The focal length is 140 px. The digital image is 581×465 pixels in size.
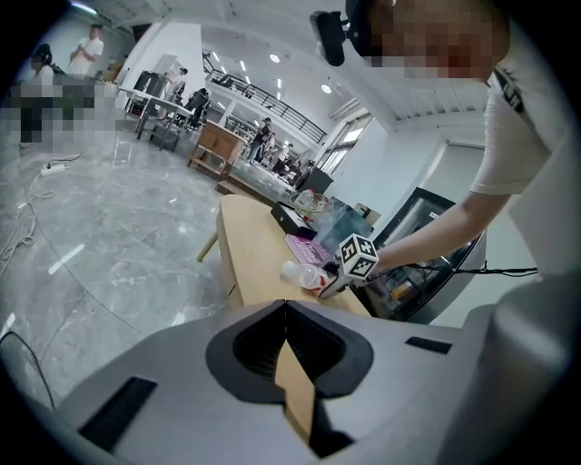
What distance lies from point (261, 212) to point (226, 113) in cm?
765.2

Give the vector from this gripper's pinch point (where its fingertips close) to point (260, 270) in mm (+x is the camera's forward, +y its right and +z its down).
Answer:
(229, -81, 41)

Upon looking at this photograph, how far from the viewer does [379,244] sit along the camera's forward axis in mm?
639

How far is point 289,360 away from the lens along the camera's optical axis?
186 mm

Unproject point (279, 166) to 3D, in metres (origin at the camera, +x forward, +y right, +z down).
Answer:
(5.649, -0.419, -2.921)

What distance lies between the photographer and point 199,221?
100.6 centimetres

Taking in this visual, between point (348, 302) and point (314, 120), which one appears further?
point (314, 120)

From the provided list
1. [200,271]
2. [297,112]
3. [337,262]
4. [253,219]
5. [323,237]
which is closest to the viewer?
[337,262]

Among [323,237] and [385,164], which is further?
[385,164]

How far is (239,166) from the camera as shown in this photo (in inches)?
95.62

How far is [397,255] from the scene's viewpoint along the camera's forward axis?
299mm

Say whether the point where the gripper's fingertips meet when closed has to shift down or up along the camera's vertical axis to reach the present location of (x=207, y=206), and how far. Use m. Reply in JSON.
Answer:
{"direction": "up", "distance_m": 0.320}

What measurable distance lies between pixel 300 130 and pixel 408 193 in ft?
22.815

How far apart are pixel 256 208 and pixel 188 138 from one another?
2477 millimetres

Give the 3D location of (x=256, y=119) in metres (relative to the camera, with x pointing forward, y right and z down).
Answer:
(5.805, -1.666, -5.898)

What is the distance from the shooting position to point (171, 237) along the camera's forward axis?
2.334ft

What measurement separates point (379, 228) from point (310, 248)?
1427 mm

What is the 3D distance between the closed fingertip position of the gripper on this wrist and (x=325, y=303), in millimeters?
327

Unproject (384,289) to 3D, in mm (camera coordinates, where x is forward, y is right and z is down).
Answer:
(635, 525, 308)

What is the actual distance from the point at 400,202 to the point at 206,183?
8.341ft

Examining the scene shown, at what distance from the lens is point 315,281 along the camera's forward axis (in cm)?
37.2

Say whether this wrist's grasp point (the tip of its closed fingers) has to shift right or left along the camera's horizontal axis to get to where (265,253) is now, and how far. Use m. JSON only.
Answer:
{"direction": "left", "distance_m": 0.079}

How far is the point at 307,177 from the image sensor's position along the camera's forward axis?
8.710 feet

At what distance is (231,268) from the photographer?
0.997 feet

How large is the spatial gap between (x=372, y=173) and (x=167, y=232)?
284.6cm

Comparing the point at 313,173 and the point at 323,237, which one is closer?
the point at 323,237

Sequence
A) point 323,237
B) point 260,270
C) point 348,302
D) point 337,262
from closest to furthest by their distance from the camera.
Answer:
point 260,270
point 337,262
point 348,302
point 323,237
